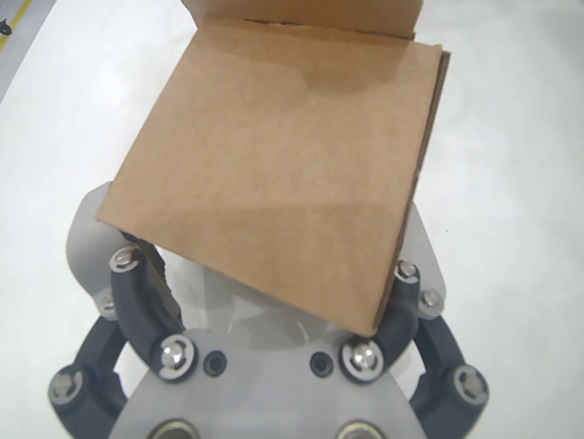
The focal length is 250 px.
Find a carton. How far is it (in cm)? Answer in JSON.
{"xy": [274, 161], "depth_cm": 6.8}
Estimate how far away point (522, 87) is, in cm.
17.3
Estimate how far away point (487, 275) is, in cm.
12.3
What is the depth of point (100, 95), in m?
0.21
